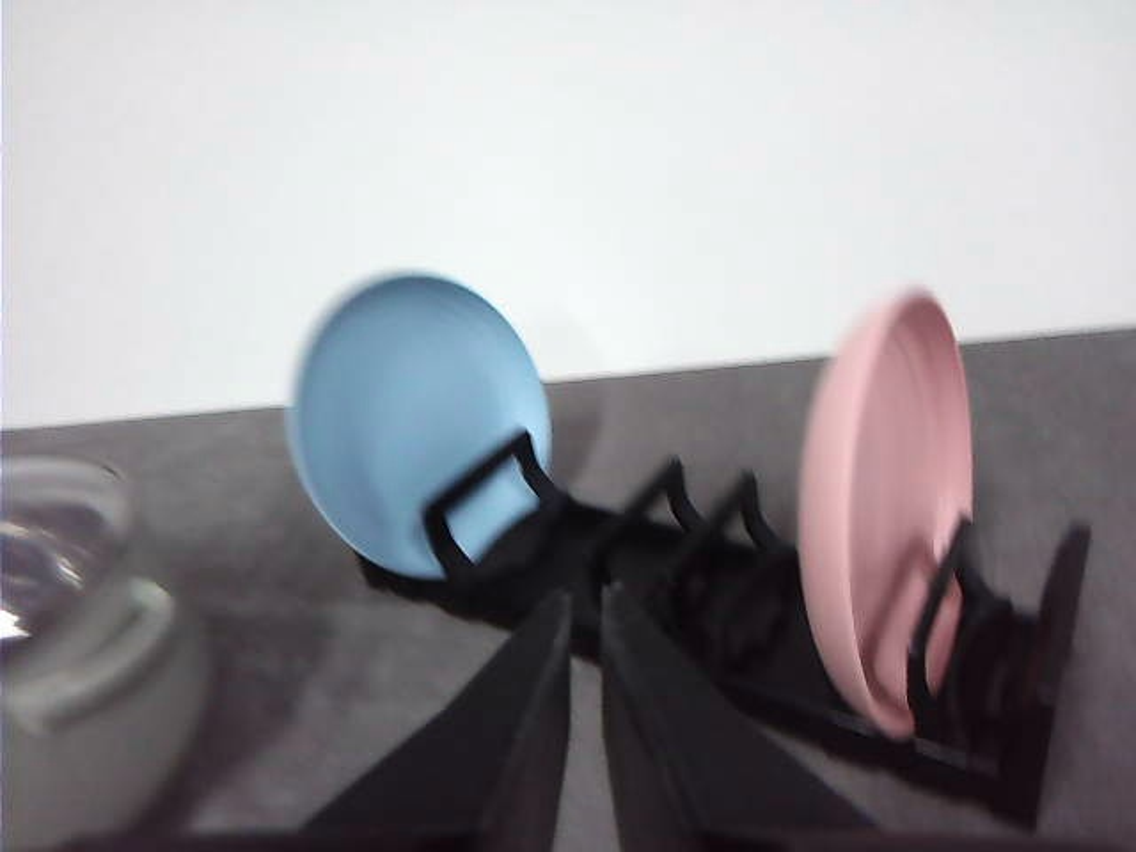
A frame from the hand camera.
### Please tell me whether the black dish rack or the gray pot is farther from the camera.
The black dish rack.

